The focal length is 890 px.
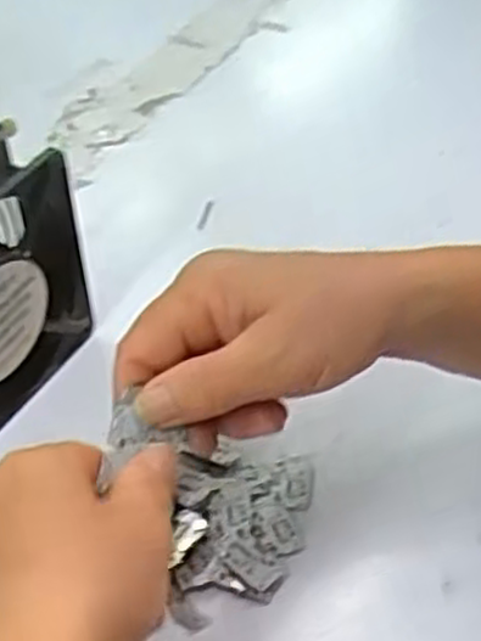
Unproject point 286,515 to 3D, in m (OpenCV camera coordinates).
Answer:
(0.021, 0.090, 0.400)

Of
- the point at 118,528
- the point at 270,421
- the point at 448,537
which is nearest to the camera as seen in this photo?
the point at 118,528

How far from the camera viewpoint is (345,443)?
1.434ft

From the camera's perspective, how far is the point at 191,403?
0.332m

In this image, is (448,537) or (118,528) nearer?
(118,528)

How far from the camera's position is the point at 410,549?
39.1cm

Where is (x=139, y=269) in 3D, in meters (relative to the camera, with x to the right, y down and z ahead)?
(-0.060, -0.028, 0.531)

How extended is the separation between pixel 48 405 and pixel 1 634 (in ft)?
0.731

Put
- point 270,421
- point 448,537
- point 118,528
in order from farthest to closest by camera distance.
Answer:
point 448,537
point 270,421
point 118,528

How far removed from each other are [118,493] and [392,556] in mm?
152

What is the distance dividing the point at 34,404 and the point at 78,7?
41.1cm

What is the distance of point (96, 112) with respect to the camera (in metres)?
0.614

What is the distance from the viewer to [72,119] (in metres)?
0.607

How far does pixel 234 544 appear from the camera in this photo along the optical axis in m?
0.382

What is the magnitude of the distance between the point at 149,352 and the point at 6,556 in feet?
0.360

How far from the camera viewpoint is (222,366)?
331 mm

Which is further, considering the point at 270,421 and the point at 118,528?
the point at 270,421

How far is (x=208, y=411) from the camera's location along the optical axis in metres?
0.333

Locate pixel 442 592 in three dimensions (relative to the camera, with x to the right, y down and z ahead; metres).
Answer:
(0.089, 0.120, 0.382)

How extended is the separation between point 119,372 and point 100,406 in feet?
0.411

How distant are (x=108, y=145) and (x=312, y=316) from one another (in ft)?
0.999

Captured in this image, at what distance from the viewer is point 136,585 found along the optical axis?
0.833ft
